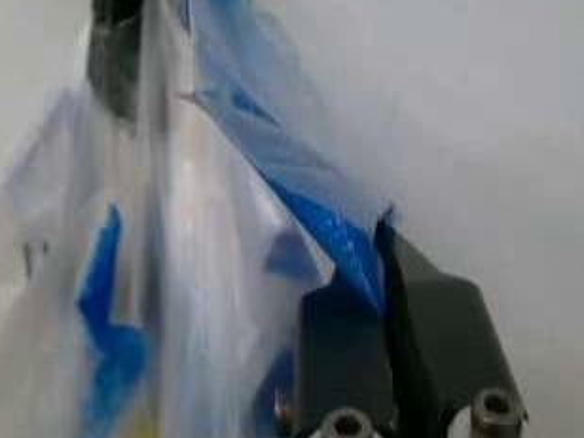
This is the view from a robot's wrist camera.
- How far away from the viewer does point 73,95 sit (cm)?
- 36.8 cm.
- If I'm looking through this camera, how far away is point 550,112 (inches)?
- 12.5 in.
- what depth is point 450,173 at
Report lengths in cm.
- 33.7 cm.
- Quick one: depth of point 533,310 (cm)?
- 33.9 cm.
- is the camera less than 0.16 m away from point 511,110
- No.
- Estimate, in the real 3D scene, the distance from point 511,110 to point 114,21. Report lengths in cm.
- 21.0 cm.
